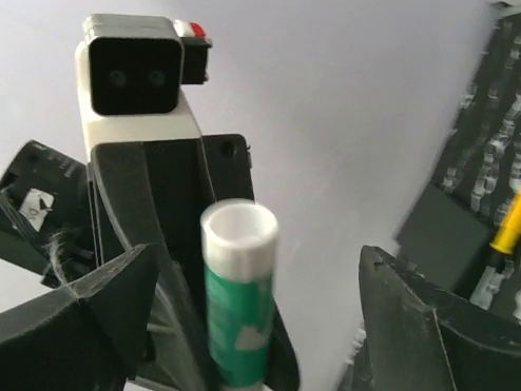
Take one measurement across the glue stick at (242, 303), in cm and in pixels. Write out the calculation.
Actual size ≈ 1.9 cm
Edges: (207, 303), (273, 303)
Size in the image = 273 - 207 = 66 px
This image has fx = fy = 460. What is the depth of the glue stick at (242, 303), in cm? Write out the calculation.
Depth = focal length × actual size / size in the image = 460 × 1.9 / 66 = 13.2 cm
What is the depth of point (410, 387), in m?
0.09
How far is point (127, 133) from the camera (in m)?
0.22
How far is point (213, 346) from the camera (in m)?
0.14
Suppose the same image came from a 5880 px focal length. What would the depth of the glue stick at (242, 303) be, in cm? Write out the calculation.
Depth = focal length × actual size / size in the image = 5880 × 1.9 / 66 = 169.3 cm
